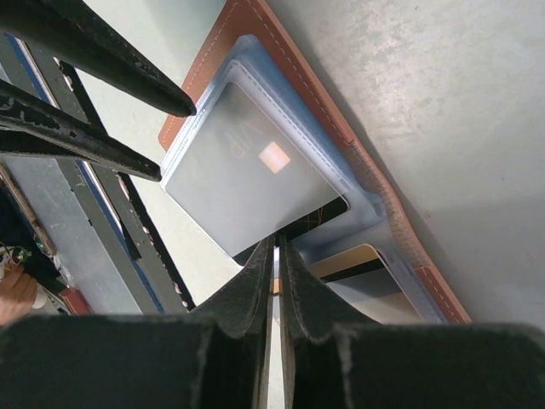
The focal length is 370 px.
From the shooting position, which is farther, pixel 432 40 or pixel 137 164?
pixel 137 164

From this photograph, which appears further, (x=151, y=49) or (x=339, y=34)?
(x=151, y=49)

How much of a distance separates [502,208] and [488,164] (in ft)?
0.040

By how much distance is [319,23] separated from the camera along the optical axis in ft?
0.333

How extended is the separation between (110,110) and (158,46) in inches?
3.26

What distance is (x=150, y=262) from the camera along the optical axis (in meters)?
0.300

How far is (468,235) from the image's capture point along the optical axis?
0.100 m

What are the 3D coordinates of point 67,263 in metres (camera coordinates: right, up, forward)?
(-0.327, -0.094, 0.588)

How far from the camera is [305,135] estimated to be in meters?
0.108

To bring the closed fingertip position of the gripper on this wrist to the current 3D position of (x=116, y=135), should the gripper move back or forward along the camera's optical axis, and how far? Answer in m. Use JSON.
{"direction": "forward", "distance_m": 0.084}

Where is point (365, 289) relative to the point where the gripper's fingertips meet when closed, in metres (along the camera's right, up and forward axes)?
(0.030, -0.012, -0.026)

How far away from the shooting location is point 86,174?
0.302 m

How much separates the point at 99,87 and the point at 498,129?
21.2cm

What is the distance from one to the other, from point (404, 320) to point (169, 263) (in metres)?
0.200

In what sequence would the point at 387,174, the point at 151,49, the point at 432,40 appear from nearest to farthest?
the point at 432,40 → the point at 387,174 → the point at 151,49

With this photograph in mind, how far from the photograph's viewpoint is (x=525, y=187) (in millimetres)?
85

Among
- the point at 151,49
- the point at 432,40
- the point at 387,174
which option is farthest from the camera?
the point at 151,49

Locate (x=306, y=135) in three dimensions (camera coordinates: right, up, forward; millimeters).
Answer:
(10, 20, 108)

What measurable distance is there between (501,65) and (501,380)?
7.1 cm

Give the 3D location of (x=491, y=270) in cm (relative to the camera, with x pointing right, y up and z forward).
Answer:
(6.1, -1.8, 10.0)

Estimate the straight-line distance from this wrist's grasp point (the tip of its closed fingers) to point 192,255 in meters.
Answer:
0.107

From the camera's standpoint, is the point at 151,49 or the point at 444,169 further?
the point at 151,49

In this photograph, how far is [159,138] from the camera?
0.618ft

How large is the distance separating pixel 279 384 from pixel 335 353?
0.763 ft

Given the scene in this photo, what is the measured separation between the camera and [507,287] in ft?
0.326

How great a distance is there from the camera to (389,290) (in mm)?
117

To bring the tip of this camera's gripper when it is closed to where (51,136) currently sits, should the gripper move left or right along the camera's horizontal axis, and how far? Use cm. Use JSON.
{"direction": "left", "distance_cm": 6.1}
